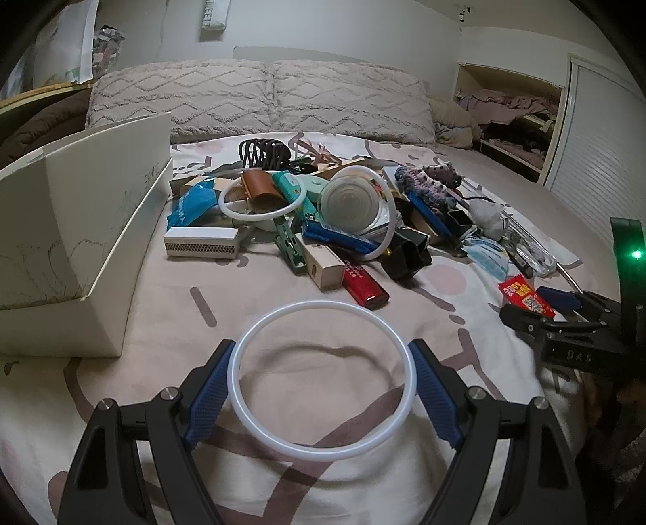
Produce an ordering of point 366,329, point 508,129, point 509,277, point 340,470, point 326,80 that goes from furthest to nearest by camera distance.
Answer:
point 508,129
point 326,80
point 509,277
point 366,329
point 340,470

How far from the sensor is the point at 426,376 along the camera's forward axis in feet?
0.285

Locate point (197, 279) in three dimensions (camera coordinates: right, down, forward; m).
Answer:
(-0.090, 0.002, 0.167)

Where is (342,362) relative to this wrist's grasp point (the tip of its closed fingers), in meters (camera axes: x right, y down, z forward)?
(0.013, 0.012, 0.001)

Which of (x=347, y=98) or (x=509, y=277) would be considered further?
(x=347, y=98)

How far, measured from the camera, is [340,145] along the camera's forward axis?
491 millimetres

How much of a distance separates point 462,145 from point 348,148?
975 millimetres

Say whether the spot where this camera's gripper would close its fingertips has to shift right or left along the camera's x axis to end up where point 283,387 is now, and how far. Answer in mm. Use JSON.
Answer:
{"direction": "left", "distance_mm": 18}

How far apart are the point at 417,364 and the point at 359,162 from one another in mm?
277

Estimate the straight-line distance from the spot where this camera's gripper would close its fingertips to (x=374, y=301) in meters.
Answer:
0.055

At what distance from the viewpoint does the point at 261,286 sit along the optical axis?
171mm

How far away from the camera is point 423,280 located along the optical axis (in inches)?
7.72

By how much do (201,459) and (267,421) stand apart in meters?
0.038

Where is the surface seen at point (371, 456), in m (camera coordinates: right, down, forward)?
(0.023, 0.081, 0.089)

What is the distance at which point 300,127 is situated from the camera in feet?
2.240

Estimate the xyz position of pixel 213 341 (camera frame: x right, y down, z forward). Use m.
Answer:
(-0.062, 0.038, 0.131)

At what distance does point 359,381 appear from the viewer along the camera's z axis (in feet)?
0.400

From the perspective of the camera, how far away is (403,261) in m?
0.183

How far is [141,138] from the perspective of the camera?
0.486 feet

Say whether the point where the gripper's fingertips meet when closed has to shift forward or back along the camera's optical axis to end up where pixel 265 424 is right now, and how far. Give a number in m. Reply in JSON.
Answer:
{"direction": "back", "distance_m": 0.032}

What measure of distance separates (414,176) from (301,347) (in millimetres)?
244

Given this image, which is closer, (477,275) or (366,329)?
(366,329)

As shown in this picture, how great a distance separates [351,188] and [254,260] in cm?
9.9

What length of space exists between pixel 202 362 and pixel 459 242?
0.823 feet

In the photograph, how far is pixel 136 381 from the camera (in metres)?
0.099

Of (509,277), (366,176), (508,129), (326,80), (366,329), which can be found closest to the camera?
(366,329)
